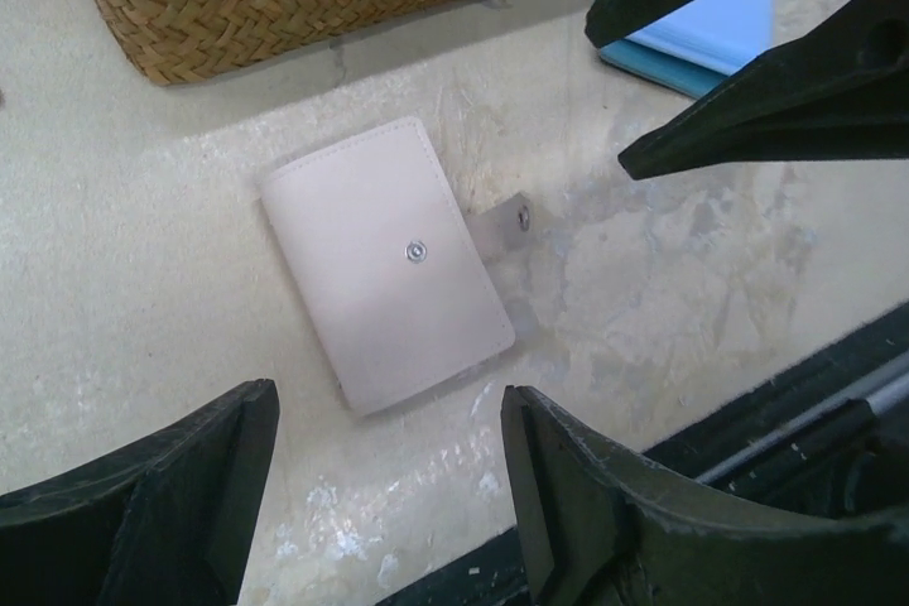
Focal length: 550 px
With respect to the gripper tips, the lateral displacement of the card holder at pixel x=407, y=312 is 4 millimeters to the right.
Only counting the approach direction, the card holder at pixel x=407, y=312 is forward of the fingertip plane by 64 millimeters.
